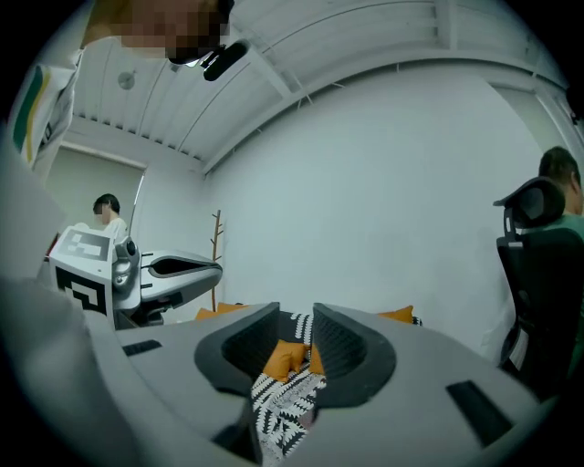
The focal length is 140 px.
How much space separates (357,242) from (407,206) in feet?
1.179

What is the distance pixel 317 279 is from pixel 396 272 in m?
0.476

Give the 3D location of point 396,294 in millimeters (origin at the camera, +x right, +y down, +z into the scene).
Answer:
(560, 338, 605)

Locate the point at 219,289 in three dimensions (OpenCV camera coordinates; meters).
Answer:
(-0.850, 0.671, 1.416)

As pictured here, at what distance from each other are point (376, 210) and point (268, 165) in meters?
1.073

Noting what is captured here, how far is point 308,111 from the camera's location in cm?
114.0

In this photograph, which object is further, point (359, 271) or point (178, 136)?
point (178, 136)

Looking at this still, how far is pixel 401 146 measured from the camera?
67.1 cm

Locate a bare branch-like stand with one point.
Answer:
(214,247)

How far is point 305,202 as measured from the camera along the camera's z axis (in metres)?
1.005

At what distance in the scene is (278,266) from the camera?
1.038 metres

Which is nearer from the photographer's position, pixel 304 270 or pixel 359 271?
pixel 359 271

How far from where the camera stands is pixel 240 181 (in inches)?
59.79

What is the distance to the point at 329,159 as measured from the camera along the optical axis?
37.31 inches

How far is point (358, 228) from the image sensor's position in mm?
780

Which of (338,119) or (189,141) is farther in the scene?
(189,141)

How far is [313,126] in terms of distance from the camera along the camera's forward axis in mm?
1077

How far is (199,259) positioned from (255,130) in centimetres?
196.8
